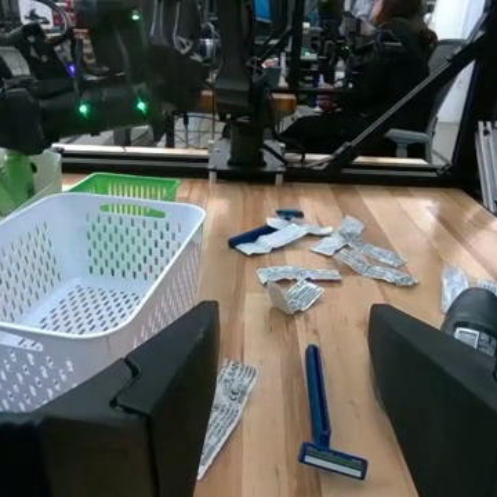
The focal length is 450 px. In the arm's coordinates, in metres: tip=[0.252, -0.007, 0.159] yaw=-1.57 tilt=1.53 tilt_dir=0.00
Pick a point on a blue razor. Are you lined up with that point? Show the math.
Blue razor: pixel (322, 413)
Spot straight below the gripper: below the picture
Error right in the picture ≈ 0.037 m
Error up in the picture ≈ 0.121 m
Picture right, in the arm's axes = (cos(yaw), sin(yaw)) = (cos(-1.57), sin(-1.57)) = (0.001, -1.000)
Picture up, in the arm's axes = (-sin(yaw), cos(yaw)) = (1.000, 0.001)
Move = error right × picture right + error up × picture up = 0.037 × (0.001, -1.000) + 0.121 × (1.000, 0.001) = (0.121, -0.037) m
New position = tip + move = (0.252, -0.007) + (0.121, -0.037) = (0.373, -0.044) m
Length of the move = √(0.121² + (-0.037)²) = 0.127 m
Lined up (within 0.02 m)? 0.127 ≥ 0.02, so no
